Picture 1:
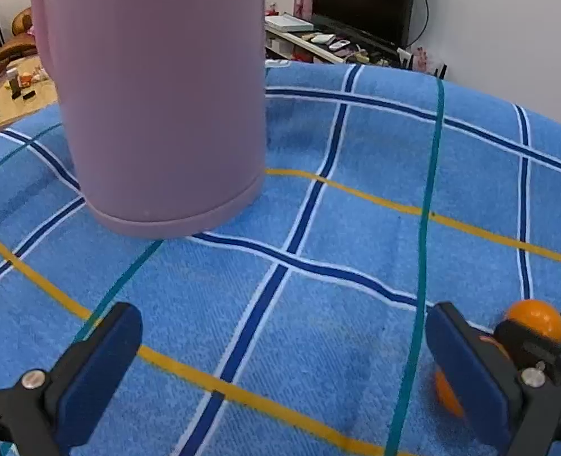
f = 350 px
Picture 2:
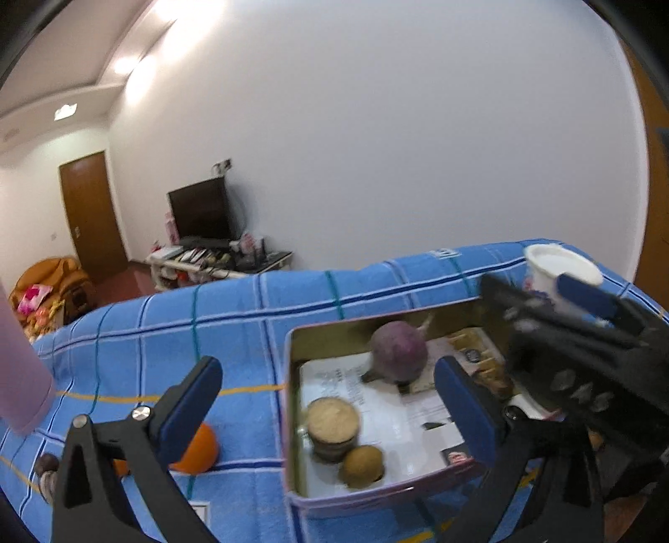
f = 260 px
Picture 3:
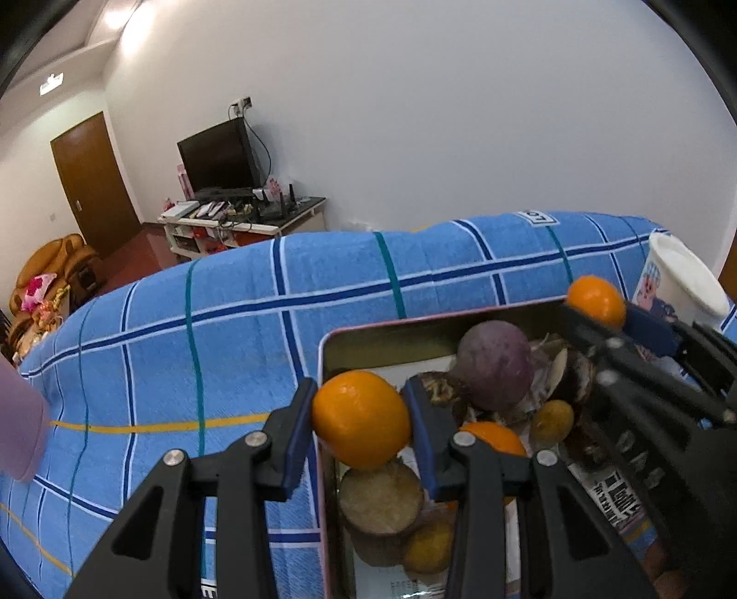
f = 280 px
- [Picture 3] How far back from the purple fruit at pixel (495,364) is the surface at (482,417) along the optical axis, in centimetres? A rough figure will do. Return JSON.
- {"estimate_cm": 2}
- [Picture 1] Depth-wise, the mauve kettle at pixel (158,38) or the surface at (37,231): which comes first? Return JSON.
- {"estimate": "mauve kettle at pixel (158,38)"}
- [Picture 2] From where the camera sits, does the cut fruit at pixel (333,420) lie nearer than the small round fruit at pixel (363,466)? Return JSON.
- {"estimate": false}
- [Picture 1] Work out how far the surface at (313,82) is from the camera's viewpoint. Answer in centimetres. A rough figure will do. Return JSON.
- {"estimate_cm": 27}
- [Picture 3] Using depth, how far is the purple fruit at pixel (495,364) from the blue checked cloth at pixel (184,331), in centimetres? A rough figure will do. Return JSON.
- {"estimate_cm": 21}
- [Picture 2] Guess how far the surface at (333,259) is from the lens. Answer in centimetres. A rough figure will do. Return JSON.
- {"estimate_cm": 145}
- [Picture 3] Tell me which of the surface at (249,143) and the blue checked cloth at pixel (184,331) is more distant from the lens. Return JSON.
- {"estimate": "surface at (249,143)"}
